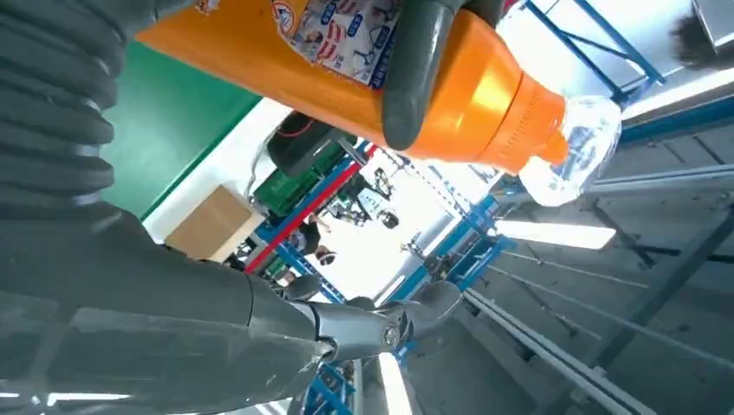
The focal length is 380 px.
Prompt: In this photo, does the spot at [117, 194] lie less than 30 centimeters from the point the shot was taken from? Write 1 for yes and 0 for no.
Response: 0

